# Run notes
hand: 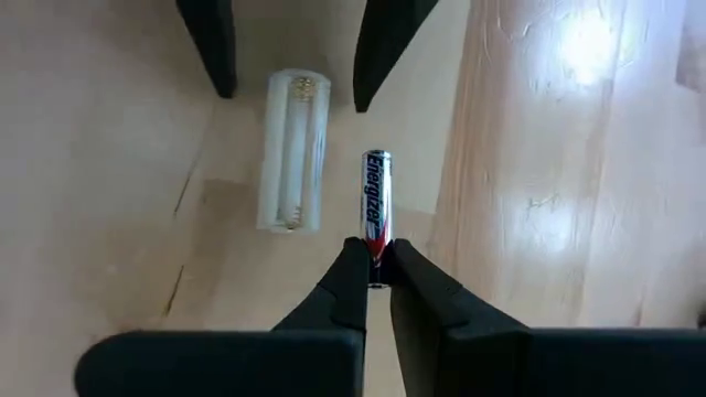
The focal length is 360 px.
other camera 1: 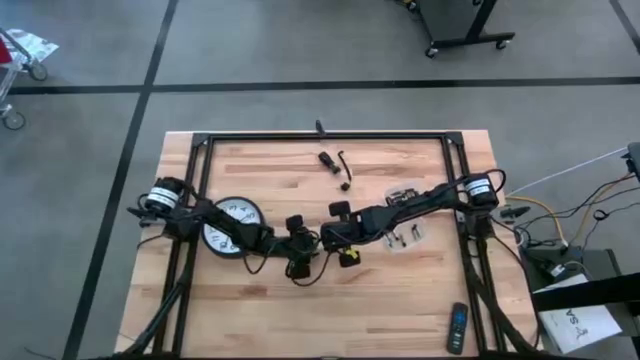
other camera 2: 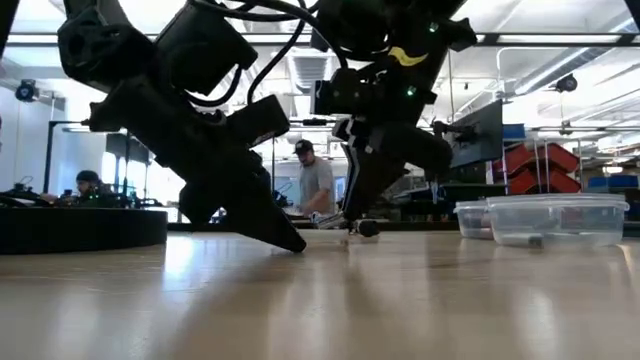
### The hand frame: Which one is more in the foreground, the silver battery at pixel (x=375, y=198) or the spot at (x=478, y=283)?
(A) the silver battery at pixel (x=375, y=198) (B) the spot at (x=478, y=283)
A

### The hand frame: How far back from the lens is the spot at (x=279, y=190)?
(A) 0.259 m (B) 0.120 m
B

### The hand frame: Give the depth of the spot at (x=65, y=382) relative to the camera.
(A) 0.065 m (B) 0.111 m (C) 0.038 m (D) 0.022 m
B

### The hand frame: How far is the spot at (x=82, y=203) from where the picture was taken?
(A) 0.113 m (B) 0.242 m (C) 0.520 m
A

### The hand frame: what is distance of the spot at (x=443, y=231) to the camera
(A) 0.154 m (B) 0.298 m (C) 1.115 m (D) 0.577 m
A

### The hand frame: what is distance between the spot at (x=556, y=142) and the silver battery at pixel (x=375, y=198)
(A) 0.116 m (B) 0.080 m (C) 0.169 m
A

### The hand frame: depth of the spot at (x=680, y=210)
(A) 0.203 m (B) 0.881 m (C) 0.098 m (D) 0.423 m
A

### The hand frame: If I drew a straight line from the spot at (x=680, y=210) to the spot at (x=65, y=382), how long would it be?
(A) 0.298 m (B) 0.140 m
A

